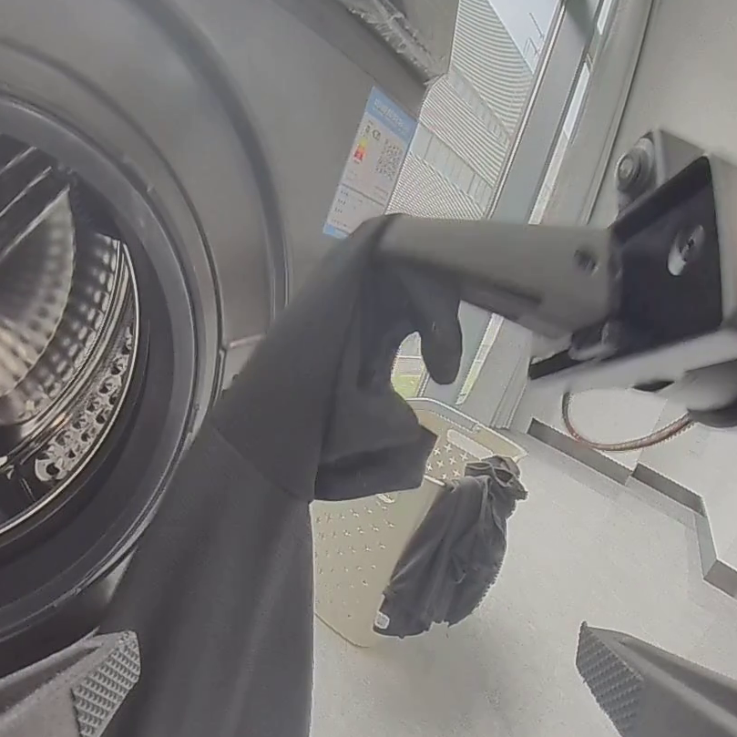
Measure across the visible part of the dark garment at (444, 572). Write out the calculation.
Real size ≈ 31.4 cm
Opposite edges: (407, 636), (511, 460)
Apparent size = √((511 − 407)² + (636 − 460)²) = 204 px
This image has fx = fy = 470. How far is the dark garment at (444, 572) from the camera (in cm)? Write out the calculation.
Distance from the camera = focal length × real size ÷ apparent size = 470 × 31.4 ÷ 204 = 72.3 cm
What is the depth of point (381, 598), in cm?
69.0
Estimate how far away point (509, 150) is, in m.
1.81
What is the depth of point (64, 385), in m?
0.54
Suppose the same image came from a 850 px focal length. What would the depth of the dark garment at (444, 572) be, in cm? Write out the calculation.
Distance from the camera = focal length × real size ÷ apparent size = 850 × 31.4 ÷ 204 = 130.8 cm
